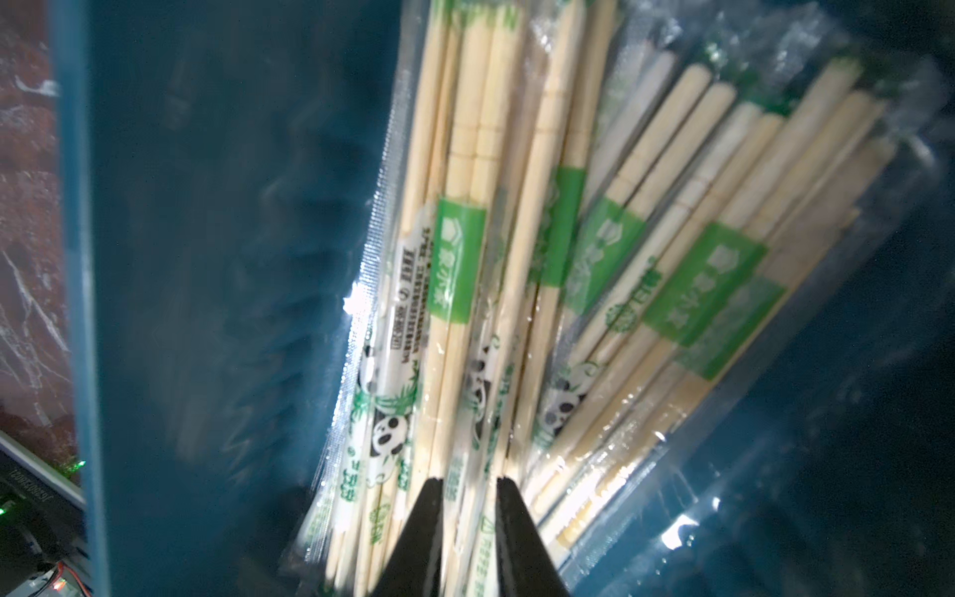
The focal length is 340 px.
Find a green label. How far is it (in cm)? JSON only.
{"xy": [455, 262], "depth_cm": 7.6}
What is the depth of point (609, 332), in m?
0.09
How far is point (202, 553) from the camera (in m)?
0.11
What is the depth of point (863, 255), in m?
0.07
